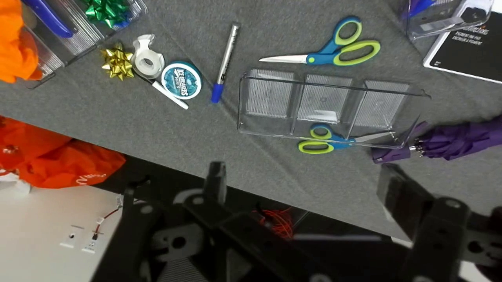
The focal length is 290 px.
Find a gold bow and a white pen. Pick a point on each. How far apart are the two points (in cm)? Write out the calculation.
Gold bow: pixel (117, 61), depth ~ 54.8 cm
White pen: pixel (170, 95), depth ~ 60.0 cm
Difference in the image plane ~ 10.2 cm
Depth difference = 60.0 - 54.8 = 5.2 cm
Straight-line distance = sqrt(difference in the image plane**2 + depth difference**2) = sqrt(10.2**2 + 5.2**2) = 11.4 cm
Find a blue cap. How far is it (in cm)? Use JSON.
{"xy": [217, 93], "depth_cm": 57.5}
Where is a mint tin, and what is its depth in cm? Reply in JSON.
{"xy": [181, 80], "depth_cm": 56.6}
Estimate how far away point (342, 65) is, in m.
0.530
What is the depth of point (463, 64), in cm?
50.1
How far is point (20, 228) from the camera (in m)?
1.593
